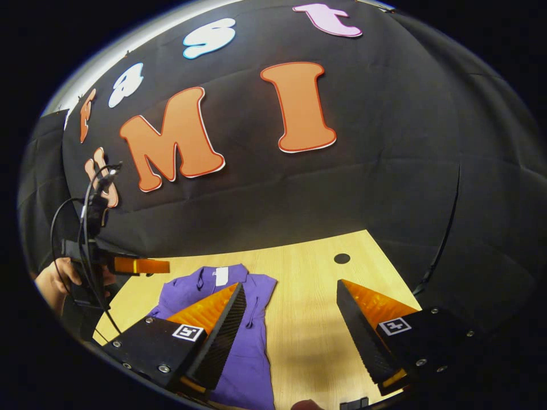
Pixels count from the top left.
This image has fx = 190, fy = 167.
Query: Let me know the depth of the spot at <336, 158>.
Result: About 18.8 in.
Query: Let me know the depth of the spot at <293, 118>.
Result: About 16.3 in.
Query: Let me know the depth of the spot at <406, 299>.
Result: About 11.8 in.
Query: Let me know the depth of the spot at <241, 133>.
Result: About 17.2 in.
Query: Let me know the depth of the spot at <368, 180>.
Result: About 20.2 in.
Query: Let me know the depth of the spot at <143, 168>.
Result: About 18.9 in.
